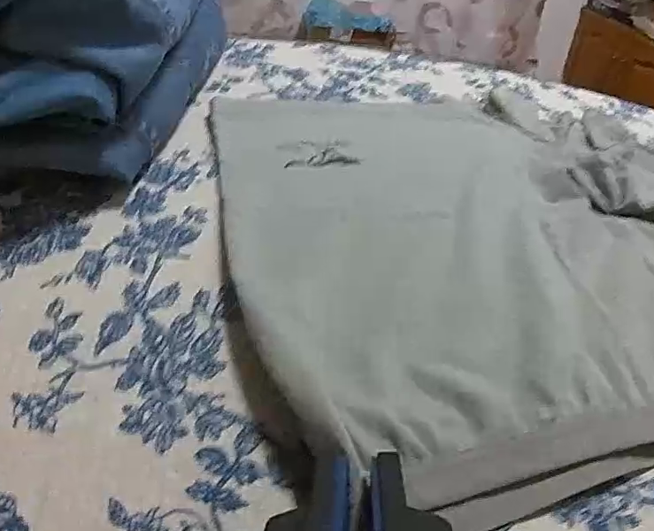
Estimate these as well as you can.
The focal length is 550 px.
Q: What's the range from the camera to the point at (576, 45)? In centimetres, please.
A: 207.5
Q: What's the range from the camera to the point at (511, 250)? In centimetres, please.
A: 22.8
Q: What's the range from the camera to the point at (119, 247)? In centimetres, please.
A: 19.8
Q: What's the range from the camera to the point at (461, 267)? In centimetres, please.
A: 21.4
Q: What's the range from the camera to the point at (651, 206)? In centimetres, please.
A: 26.4
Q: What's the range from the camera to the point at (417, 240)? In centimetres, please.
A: 22.4
